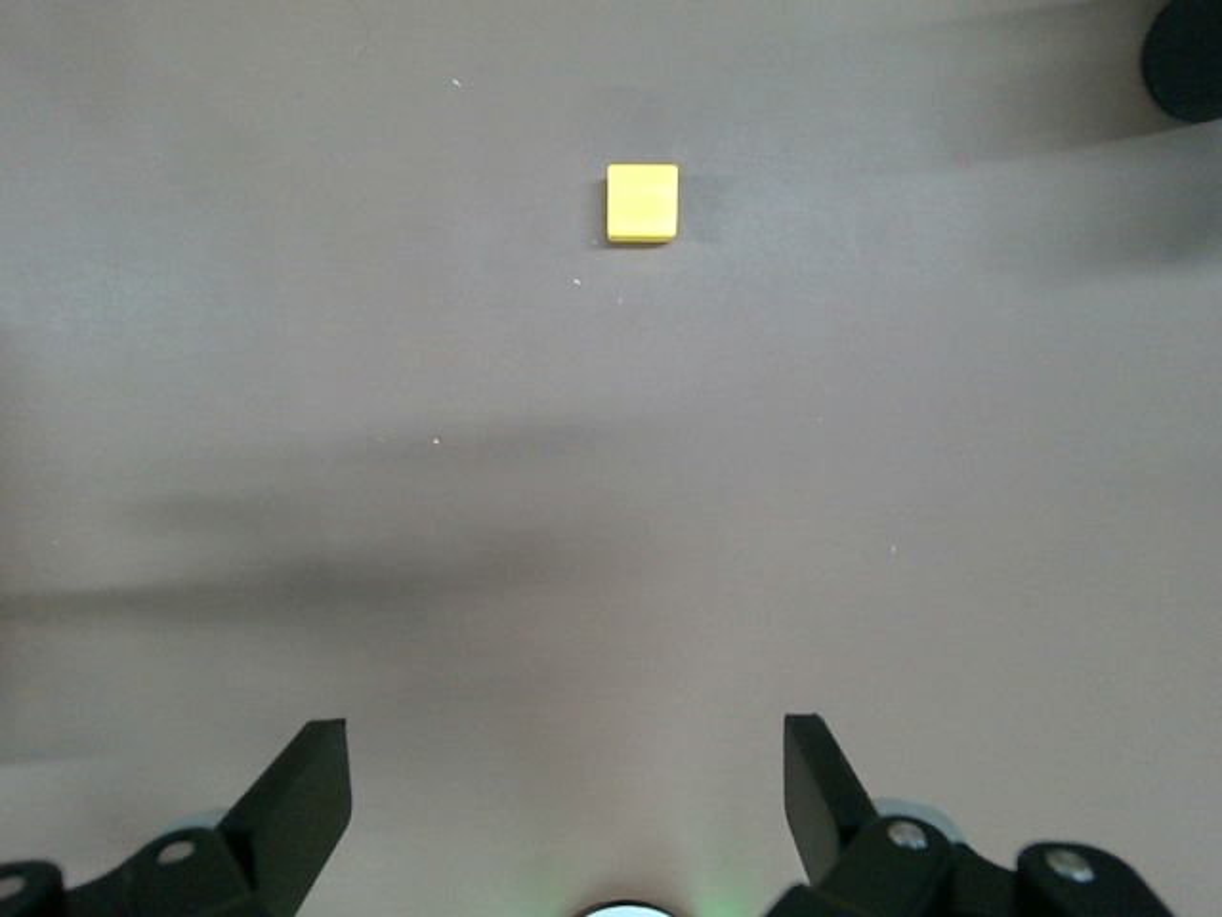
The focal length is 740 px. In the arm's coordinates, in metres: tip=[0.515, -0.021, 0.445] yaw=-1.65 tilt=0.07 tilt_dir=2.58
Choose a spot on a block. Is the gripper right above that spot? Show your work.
Block: at (642, 205)
Going straight down, the gripper lands at: (616, 435)
Error right in the image ≈ 0.021 m
Error up in the image ≈ 0.172 m
Image right, in the arm's axes = (cos(yaw), sin(yaw)) = (cos(-1.65), sin(-1.65)) = (-0.079, -0.997)
Image up, in the arm's axes = (-sin(yaw), cos(yaw)) = (0.997, -0.079)
Move = error right · image right + error up · image up = 0.021 · (-0.079, -0.997) + 0.172 · (0.997, -0.079) = (0.170, -0.035) m
Target = tip + move = (0.515, -0.021) + (0.170, -0.035) = (0.685, -0.056) m
Length of the move = √(0.170² + (-0.035)²) = 0.174 m
Lined up (within 0.02 m)? 0.174 ≥ 0.02, so no
